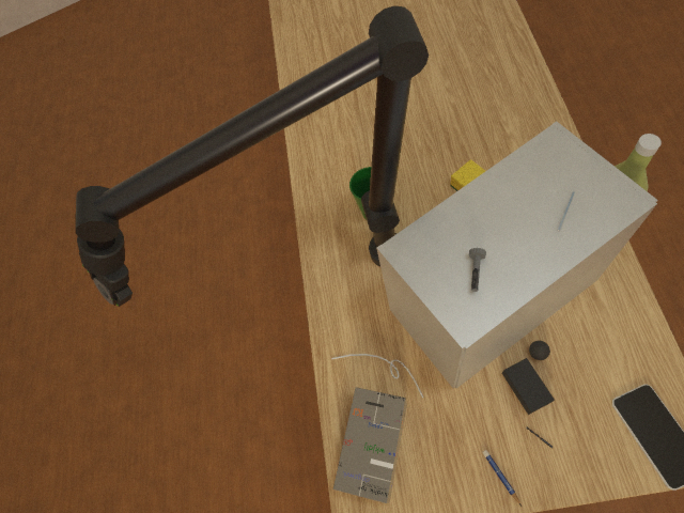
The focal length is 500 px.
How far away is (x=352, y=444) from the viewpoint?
0.855 meters

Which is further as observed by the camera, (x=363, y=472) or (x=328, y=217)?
(x=328, y=217)

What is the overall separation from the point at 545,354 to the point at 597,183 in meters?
0.327

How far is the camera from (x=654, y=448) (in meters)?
0.833

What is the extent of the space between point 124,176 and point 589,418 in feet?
6.793

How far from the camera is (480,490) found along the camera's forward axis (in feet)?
2.804

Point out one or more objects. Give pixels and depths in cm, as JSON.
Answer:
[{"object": "phone", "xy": [654, 432], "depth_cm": 84.3}, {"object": "pencil", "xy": [500, 476], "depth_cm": 85.1}, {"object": "box", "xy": [527, 386], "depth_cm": 88.6}]

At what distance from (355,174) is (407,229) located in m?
0.313

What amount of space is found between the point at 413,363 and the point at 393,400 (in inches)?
4.35

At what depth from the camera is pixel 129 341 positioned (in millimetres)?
1881

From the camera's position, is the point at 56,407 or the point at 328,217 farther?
the point at 56,407

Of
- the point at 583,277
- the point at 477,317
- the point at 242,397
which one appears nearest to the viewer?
the point at 477,317

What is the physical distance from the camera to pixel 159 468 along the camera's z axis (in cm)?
166.1

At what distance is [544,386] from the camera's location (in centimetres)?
88.1

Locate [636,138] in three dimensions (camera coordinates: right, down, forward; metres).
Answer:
(1.134, -0.455, 1.911)

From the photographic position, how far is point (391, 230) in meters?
0.955

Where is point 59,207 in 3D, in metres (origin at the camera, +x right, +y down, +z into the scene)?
(-1.266, -0.218, 2.222)

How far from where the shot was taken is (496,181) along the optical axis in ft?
2.556
